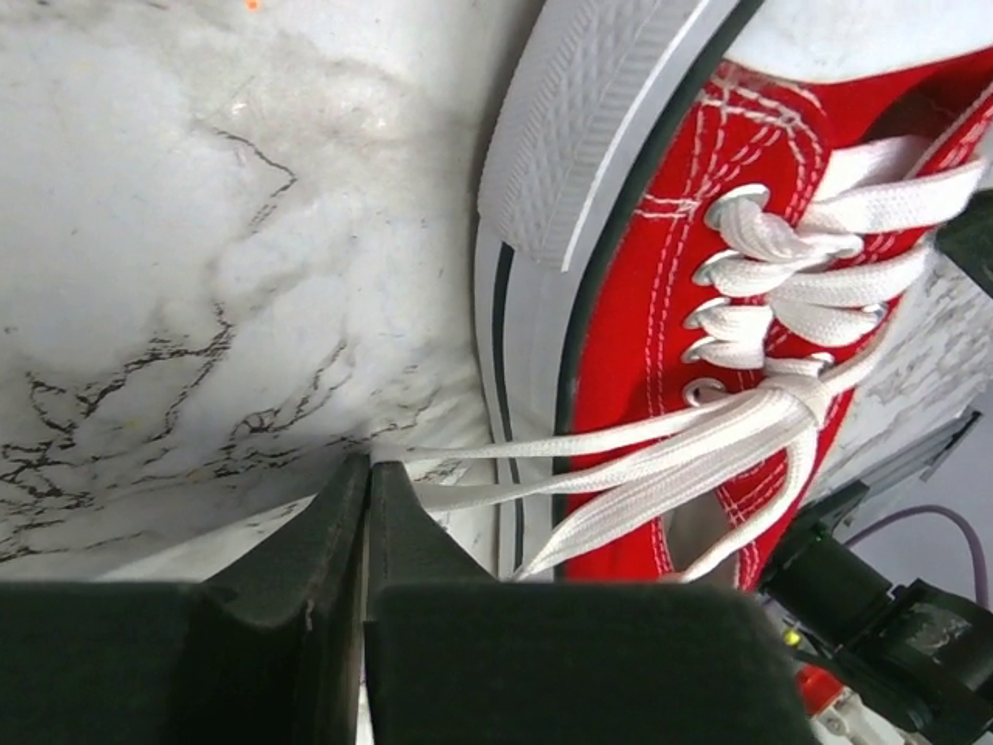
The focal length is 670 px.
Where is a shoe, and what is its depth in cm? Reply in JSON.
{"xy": [731, 155], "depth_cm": 9.4}
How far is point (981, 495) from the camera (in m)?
0.65
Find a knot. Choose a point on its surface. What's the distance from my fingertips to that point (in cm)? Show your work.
Where the fingertips would meet: pixel (369, 466), depth ≈ 14.9 cm
Knot: pixel (804, 387), depth ≈ 13.6 cm
Ahead = object depth - fingertip depth = 13.6 - 14.9 = -1.3 cm
Right of the fingertips ≈ 8.9 cm
Down from the fingertips ≈ -1.8 cm
Distance = √(ahead² + right² + down²) = √((-1.3)² + 8.9² + (-1.8)²) = 9.2 cm
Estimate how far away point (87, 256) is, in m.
0.09
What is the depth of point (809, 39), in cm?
8.2
